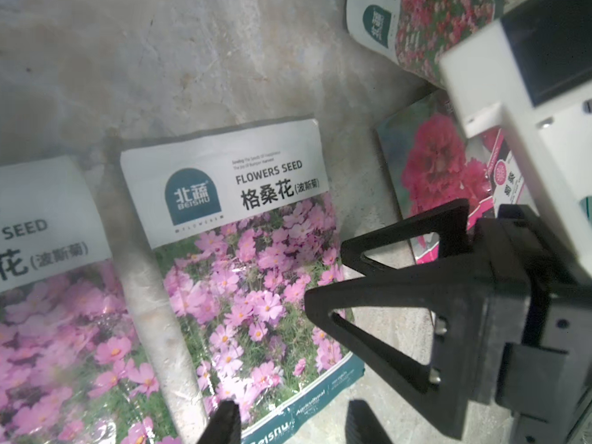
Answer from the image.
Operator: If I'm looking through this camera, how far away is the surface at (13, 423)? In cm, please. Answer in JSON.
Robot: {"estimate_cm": 11.2}
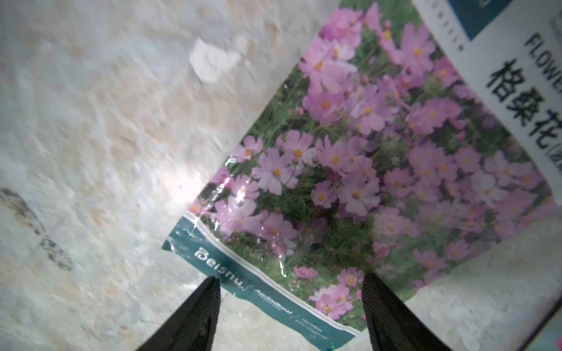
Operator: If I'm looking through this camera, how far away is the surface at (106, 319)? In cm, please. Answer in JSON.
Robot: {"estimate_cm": 12.8}
